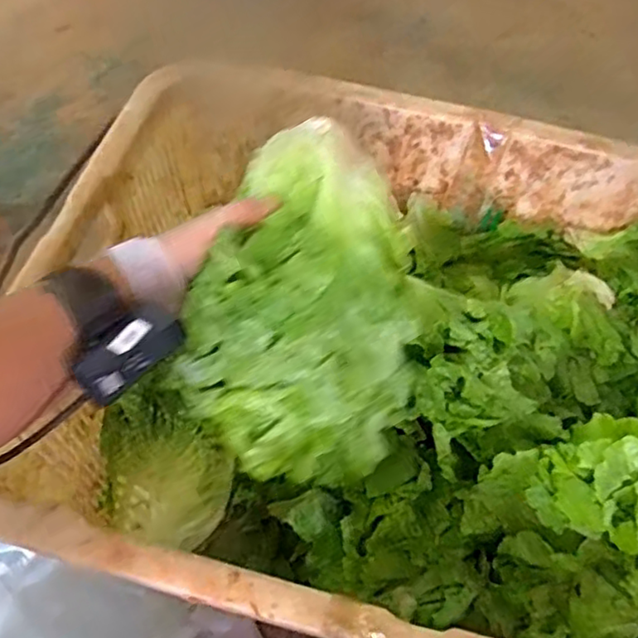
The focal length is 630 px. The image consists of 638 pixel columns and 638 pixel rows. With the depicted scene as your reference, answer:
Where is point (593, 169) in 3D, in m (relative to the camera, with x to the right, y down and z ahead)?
(0.267, -0.145, 0.607)

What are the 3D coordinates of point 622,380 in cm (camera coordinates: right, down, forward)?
(29.8, 6.1, 61.4)

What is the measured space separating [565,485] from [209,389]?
277 millimetres

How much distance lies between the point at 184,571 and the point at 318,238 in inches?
8.84

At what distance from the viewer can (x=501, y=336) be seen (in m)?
0.519

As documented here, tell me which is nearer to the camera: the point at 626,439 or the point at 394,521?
the point at 626,439

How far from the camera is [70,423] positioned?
0.566 m

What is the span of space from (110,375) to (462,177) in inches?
17.26

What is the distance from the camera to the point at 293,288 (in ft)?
1.305

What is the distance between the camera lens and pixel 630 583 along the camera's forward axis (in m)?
0.448

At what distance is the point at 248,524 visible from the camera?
584mm

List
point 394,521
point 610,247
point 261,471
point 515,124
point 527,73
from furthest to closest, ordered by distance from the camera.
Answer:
point 527,73 > point 610,247 > point 515,124 > point 394,521 > point 261,471

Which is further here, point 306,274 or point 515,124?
point 515,124

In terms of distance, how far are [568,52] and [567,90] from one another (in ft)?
0.338

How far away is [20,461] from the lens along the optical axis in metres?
0.483

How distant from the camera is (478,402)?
1.721ft

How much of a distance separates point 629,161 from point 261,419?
42.9cm

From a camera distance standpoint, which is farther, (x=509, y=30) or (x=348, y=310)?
(x=509, y=30)

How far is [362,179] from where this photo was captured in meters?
0.443

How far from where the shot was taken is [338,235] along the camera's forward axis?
0.419 meters

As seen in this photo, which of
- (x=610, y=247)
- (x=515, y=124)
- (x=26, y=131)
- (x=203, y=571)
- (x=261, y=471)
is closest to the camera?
(x=203, y=571)

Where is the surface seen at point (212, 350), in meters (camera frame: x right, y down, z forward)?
(-0.072, 0.022, 0.423)

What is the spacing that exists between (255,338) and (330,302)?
0.058 metres
